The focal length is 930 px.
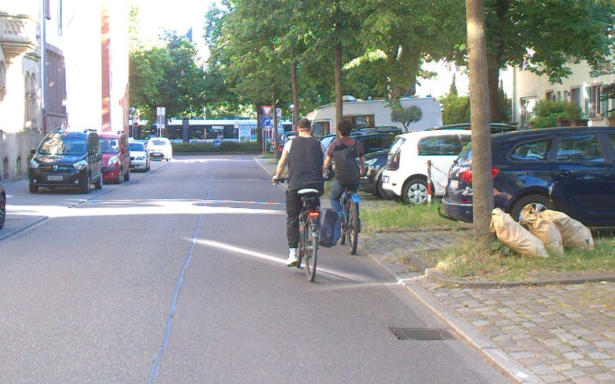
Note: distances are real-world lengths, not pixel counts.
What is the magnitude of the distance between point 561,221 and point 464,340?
4049 mm

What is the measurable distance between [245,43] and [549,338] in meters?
33.5

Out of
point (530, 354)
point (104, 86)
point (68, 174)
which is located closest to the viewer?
point (530, 354)

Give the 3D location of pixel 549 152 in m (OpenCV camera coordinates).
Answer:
(3.33, -0.53, 13.04)

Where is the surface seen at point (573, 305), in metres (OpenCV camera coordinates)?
(2.34, 0.95, 8.44)

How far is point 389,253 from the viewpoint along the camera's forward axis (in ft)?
41.0

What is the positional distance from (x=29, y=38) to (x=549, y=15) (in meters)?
17.0

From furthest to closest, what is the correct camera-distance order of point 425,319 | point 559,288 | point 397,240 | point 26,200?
1. point 26,200
2. point 397,240
3. point 559,288
4. point 425,319

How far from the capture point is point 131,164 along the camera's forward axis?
36.3 metres

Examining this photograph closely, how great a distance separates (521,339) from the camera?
7.24 meters

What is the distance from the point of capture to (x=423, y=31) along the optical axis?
24.4 metres

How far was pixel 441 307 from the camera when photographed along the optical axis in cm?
880

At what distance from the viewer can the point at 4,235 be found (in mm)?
14995

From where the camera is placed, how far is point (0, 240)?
1442cm

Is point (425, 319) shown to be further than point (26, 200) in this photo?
No

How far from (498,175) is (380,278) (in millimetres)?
3162

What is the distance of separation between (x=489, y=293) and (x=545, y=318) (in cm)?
133

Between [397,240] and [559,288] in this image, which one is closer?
[559,288]

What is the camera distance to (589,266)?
33.6 feet

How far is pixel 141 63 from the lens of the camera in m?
72.2

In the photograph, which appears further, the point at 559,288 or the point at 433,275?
the point at 433,275

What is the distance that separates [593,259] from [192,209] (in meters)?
10.3

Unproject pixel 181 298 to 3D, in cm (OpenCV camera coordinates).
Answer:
(-123, 98, 901)
